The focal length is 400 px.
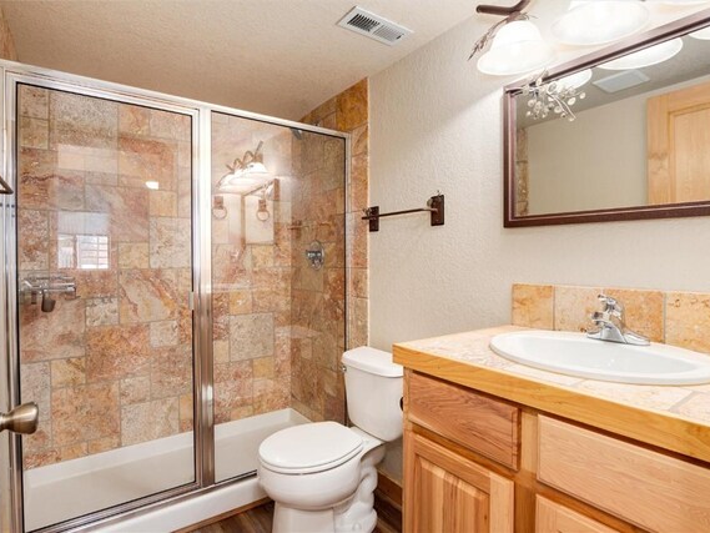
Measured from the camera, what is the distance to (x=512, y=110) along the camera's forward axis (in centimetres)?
148

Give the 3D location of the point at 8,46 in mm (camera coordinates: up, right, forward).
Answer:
(944, -1489, 1739)

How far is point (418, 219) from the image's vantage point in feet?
6.26

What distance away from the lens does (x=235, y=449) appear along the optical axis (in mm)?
2355

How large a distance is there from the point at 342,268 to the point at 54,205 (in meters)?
1.53

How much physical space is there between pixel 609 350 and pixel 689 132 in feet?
2.08

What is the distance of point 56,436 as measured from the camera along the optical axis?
215 centimetres

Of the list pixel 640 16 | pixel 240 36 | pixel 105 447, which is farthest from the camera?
pixel 105 447

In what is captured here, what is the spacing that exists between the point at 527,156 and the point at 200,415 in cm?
203

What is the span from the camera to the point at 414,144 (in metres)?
1.93

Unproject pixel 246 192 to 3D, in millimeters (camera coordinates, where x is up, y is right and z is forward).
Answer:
(457, -671, 2484)

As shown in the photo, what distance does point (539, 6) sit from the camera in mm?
1400

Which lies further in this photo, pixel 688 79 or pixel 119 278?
pixel 119 278

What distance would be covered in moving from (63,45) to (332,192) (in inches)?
57.8

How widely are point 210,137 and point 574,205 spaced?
5.58 ft

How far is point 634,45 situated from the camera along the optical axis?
3.84 feet

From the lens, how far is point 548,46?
49.3 inches

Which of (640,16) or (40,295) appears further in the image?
(40,295)

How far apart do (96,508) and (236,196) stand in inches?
66.4

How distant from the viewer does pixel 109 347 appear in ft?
7.49

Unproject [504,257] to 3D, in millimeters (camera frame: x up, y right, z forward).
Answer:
(34, 578, 1533)

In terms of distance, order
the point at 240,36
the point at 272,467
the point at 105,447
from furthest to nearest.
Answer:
the point at 105,447, the point at 240,36, the point at 272,467

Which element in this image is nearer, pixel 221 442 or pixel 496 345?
pixel 496 345
